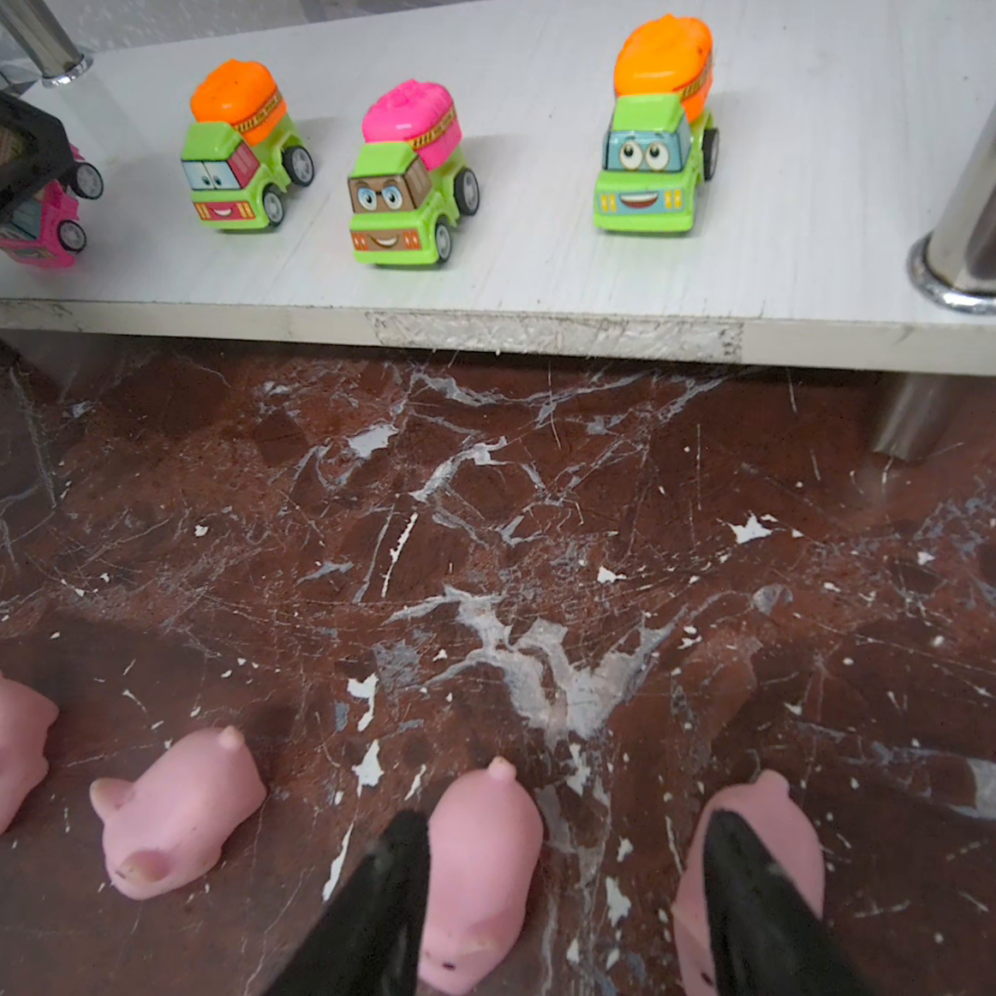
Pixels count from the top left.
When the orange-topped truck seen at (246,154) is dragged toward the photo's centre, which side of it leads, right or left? right
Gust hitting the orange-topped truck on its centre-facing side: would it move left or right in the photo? left
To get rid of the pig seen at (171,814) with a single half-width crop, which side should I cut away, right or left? left
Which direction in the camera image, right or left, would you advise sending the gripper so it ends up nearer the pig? left
